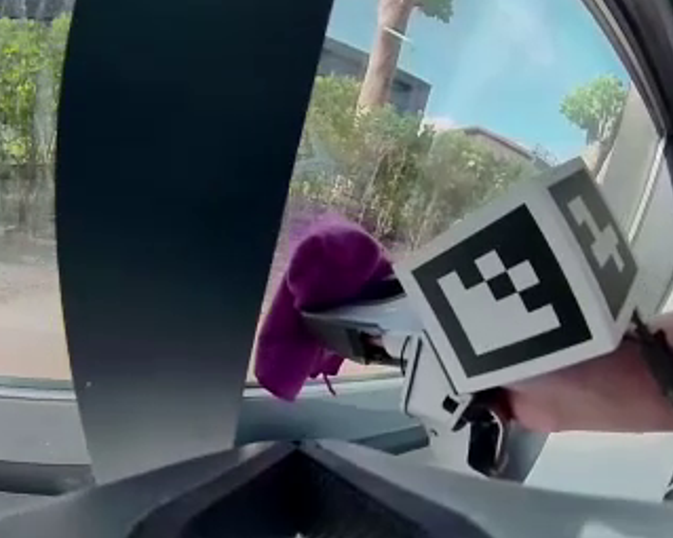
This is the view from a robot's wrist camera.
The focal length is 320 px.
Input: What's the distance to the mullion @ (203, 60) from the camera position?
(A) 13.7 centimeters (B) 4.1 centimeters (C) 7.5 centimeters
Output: C
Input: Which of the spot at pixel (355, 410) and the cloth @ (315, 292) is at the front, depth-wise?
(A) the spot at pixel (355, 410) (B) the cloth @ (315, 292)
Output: B
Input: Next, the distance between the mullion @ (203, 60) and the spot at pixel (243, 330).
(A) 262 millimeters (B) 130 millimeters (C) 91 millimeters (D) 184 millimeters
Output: C
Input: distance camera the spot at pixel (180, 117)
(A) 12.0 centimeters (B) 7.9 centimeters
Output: B
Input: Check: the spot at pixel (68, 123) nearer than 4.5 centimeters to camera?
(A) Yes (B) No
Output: B
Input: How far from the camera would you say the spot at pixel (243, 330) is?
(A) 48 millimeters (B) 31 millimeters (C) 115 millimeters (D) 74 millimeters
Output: C
